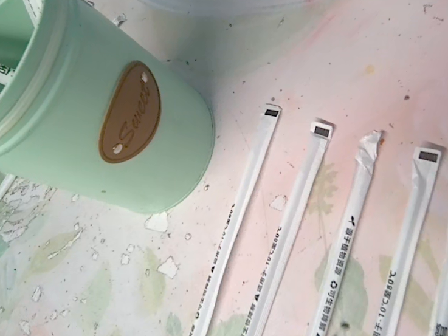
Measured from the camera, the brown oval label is 23.7 cm away.
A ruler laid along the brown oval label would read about 5.6 cm.
